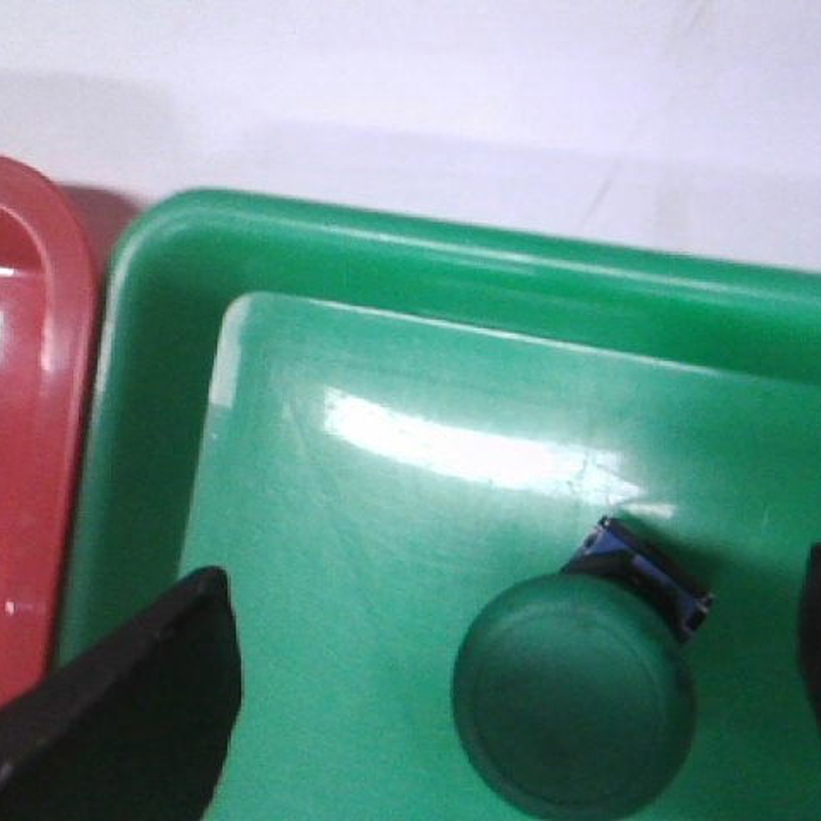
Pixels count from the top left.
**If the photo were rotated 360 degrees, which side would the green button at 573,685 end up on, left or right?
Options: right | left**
right

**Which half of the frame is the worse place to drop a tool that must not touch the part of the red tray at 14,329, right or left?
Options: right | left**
left

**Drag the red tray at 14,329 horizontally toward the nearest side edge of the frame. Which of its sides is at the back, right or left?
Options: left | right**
right

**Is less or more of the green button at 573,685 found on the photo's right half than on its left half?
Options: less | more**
more

